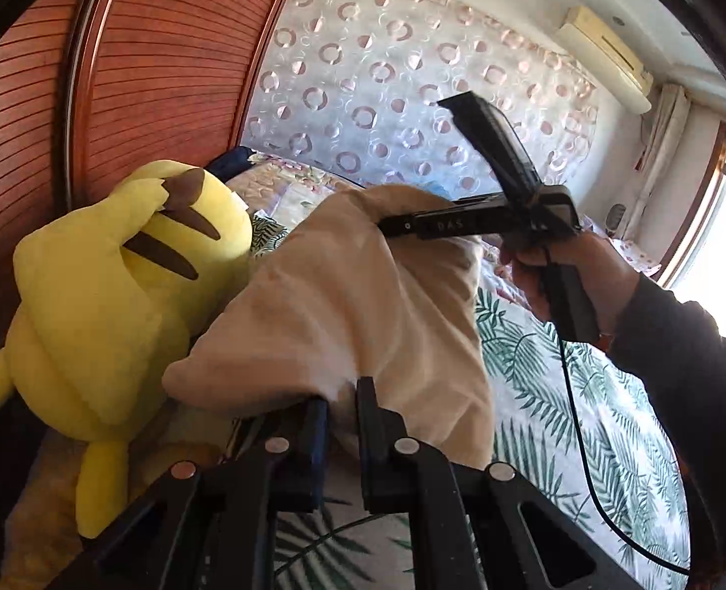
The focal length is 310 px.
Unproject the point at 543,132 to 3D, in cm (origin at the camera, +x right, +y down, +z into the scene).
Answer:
(116.7, -105.5, 153.0)

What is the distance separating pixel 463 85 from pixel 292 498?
199.4 cm

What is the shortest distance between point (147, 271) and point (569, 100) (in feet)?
7.526

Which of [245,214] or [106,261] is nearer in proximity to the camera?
[106,261]

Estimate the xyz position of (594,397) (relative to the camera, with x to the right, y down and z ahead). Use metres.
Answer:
(0.282, 0.116, 0.278)

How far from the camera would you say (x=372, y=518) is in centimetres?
11.9

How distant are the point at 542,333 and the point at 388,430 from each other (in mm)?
316

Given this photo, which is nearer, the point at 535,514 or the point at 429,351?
the point at 535,514

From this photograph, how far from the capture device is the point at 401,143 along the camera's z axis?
1.700 m

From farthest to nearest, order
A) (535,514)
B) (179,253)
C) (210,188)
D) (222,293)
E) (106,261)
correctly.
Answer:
(222,293) → (210,188) → (179,253) → (106,261) → (535,514)

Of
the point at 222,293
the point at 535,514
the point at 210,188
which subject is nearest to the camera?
the point at 535,514

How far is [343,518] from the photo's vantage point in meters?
0.113

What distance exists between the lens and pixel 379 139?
169.2cm

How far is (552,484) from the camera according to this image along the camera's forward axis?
167mm

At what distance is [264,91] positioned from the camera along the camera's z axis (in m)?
1.505

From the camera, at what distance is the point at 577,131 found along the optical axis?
1.472 meters

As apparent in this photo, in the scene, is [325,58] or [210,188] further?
[325,58]

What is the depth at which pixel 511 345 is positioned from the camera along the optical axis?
0.910 ft

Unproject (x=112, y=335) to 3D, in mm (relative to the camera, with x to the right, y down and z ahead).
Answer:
(-198, 29, 184)

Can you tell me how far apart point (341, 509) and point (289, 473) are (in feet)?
0.235

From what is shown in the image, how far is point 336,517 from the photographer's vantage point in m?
0.113

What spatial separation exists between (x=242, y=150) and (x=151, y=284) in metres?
0.873

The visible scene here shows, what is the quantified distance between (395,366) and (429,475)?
0.323 feet
